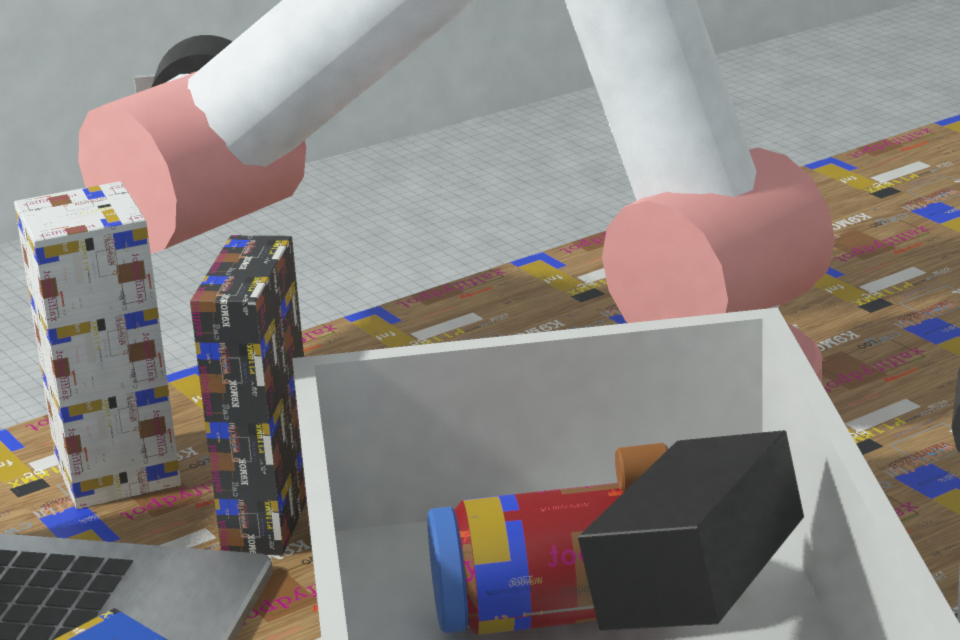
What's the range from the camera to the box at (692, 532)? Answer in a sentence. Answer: That's 1.08m.
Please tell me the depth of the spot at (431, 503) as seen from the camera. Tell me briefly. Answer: Looks like 1.38m.
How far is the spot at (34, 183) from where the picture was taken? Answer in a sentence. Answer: The camera is 3.77m from the spot at (34, 183).
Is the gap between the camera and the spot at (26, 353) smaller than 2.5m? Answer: no
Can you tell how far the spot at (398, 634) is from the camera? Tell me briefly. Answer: Roughly 1.27m from the viewpoint.
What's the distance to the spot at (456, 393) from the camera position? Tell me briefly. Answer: 1.34m or so.
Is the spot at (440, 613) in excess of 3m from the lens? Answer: no
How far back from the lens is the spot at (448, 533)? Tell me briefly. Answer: 1.23m or so.
